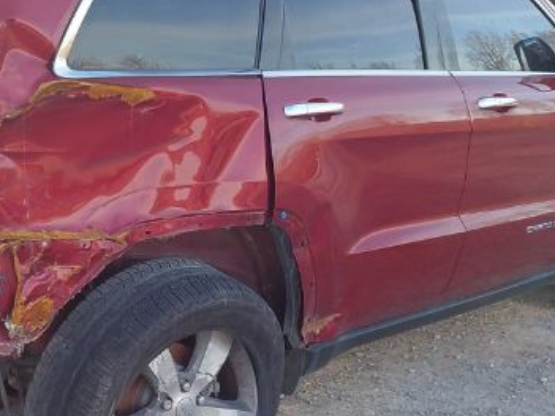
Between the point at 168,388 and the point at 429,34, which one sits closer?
the point at 168,388

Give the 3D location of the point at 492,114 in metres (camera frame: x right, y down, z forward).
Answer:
(0.82, -0.35, 3.85)

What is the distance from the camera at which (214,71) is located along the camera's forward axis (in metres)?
2.93

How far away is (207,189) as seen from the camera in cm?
285

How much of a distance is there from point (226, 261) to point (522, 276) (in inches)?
66.6

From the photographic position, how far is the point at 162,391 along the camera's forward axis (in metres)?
2.88

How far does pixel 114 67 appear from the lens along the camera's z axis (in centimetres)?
269

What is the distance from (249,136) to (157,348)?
701 millimetres

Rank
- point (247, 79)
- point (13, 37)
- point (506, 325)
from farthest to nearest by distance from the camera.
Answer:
point (506, 325), point (247, 79), point (13, 37)

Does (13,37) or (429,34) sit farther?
(429,34)

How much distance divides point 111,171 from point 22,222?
0.30m

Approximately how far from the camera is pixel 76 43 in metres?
2.61

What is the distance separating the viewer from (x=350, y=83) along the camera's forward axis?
3302mm

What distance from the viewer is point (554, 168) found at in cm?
424

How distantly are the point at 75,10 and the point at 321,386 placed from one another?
2060mm

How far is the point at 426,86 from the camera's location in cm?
359

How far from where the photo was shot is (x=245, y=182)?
294 centimetres

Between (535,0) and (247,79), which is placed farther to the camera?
(535,0)

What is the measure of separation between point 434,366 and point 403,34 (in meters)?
1.55

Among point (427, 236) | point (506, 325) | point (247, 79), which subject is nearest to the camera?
point (247, 79)

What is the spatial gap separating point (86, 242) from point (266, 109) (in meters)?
0.75

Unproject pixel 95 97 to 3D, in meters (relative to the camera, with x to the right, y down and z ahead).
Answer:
(-0.49, -0.30, 2.58)

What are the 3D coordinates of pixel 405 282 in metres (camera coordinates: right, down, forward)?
(0.47, 0.28, 3.66)
